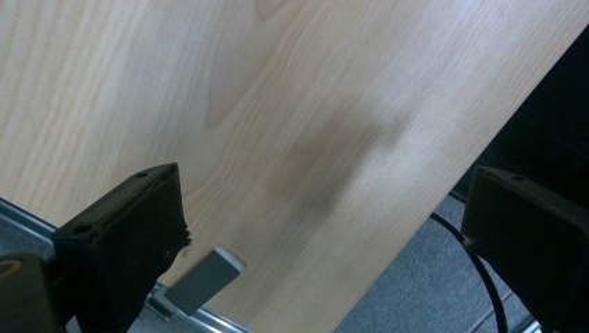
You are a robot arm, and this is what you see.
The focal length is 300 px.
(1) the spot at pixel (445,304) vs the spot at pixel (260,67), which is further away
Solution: The spot at pixel (445,304).
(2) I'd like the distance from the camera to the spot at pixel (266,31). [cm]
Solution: Roughly 13.7 centimeters.
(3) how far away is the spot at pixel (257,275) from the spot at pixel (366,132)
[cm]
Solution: Roughly 9.9 centimeters.
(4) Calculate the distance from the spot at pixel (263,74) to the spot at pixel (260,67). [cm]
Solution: Roughly 0.3 centimeters.
